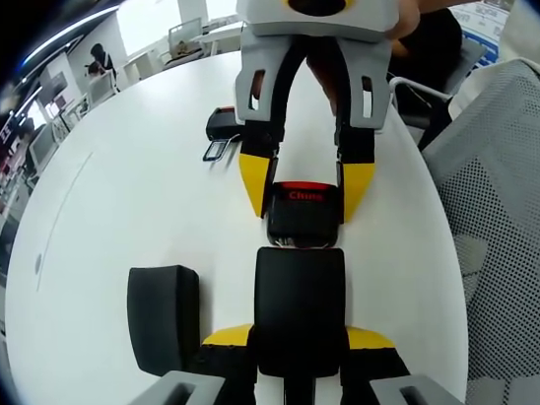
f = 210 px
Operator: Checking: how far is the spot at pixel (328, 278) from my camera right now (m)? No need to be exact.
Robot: About 0.10 metres
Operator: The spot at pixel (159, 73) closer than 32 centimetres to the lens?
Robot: No
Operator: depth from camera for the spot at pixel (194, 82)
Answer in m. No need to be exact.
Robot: About 0.38 metres
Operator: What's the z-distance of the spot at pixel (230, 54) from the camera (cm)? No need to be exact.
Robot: About 50 centimetres
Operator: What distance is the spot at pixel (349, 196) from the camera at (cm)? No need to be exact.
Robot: About 13 centimetres
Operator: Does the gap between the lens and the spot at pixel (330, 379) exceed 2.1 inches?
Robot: Yes
